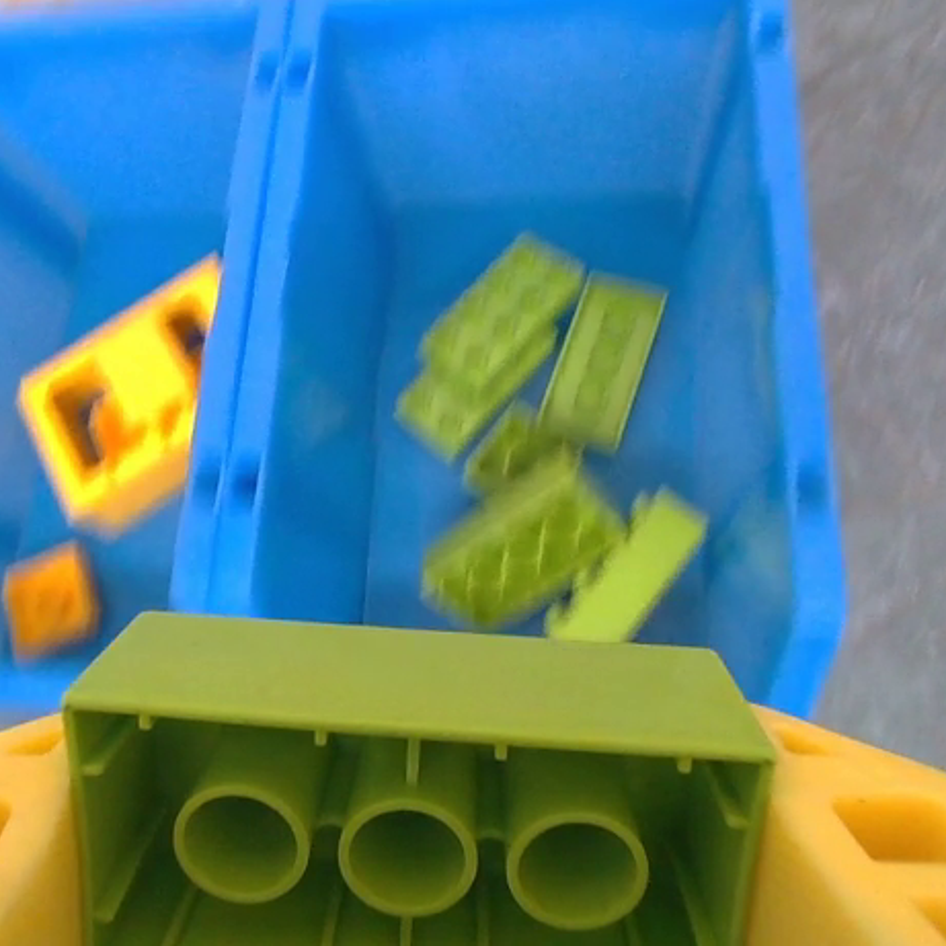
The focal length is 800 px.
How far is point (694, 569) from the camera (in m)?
0.287
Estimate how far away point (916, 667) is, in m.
0.273
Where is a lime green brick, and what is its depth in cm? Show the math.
Location: (415, 725)
Edges: (70, 779), (772, 779)
Span in the image = 772 - 70 = 702 px
True span: about 6.3 cm
Depth = focal length * true span / span in the image = 800 * 6.3 / 702 = 7.2 cm
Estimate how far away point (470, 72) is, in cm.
28.7
